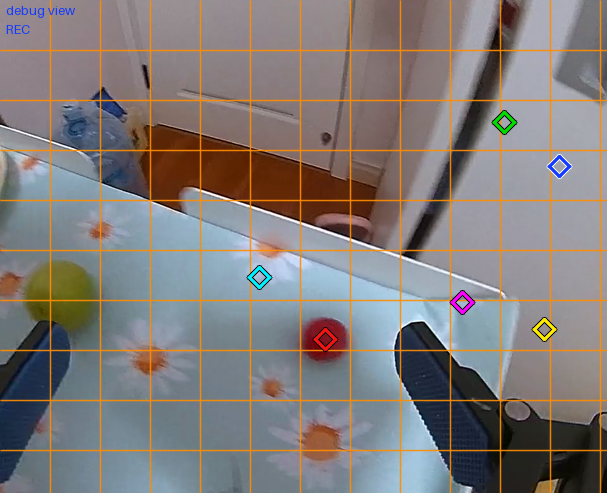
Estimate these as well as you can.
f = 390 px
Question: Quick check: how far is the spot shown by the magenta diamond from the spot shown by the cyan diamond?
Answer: 16.0 cm

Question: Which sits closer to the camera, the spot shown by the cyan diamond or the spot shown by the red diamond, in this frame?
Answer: The spot shown by the red diamond

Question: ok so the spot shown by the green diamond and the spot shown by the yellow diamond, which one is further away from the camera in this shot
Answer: The spot shown by the yellow diamond

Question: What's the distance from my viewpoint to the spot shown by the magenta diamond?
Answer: 28.1 cm

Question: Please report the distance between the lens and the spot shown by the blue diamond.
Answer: 25.0 cm

